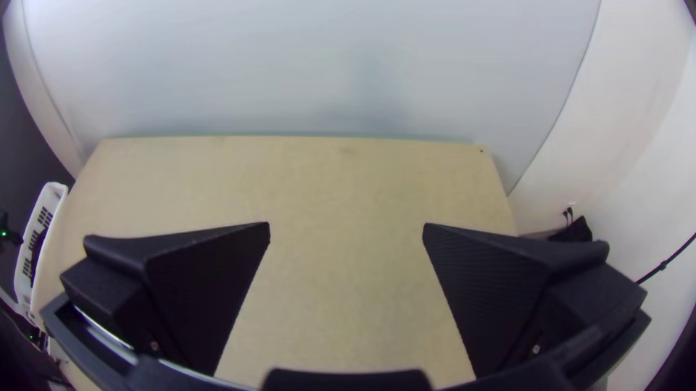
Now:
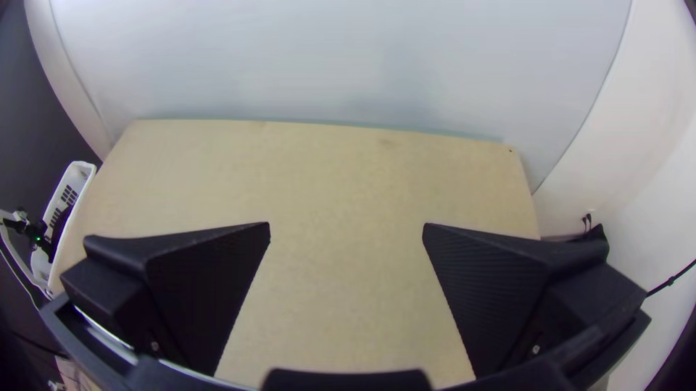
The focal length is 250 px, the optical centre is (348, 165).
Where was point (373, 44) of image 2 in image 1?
[335, 50]
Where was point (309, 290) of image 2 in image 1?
[280, 306]
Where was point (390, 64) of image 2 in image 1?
[353, 69]
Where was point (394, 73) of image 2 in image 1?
[357, 78]
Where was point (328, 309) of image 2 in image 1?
[301, 324]
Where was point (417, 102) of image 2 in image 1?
[383, 107]
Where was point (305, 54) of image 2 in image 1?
[267, 64]
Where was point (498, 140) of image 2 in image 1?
[469, 140]
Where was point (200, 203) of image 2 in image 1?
[168, 220]
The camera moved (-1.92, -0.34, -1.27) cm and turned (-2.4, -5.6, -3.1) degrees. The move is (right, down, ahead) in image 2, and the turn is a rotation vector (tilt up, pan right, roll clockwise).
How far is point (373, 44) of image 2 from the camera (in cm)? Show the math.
Match in image 1: (335, 50)
Lens distortion: too large to triangulate
Depth by eye ≈ 44.4 cm
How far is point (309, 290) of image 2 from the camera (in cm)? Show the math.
Match in image 1: (280, 306)
Lens distortion: too large to triangulate
Depth by eye ≈ 33.1 cm
